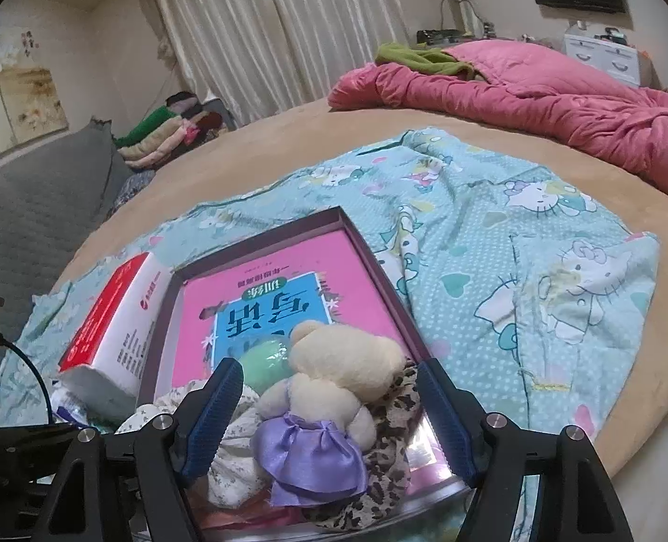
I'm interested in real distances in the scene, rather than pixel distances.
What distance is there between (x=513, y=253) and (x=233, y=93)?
280.1cm

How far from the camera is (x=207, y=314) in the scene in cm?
28.8

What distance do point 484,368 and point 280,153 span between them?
72.8cm

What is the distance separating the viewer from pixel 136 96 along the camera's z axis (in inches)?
74.35

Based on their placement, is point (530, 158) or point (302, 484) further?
point (530, 158)

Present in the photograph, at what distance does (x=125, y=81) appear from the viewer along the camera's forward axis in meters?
1.763

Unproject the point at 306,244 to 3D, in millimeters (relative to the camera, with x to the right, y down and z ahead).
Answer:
(-32, -31, 334)

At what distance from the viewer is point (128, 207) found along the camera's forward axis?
0.963m

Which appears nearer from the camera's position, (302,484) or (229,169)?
(302,484)

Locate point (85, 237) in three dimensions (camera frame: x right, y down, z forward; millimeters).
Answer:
(-1078, -165, 918)

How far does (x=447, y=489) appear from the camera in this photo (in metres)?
0.107

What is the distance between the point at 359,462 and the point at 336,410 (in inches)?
1.09

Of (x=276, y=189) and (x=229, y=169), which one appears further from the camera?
(x=229, y=169)

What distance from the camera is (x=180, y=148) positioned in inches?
62.88

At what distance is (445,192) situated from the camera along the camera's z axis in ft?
1.120

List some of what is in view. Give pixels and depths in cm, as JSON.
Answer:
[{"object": "cartoon-cat sheet", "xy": [526, 254], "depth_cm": 22.1}, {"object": "rumpled pink quilt", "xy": [550, 99], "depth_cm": 37.6}]

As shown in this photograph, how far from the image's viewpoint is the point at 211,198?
0.607 meters

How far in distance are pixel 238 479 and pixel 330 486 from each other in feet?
0.175
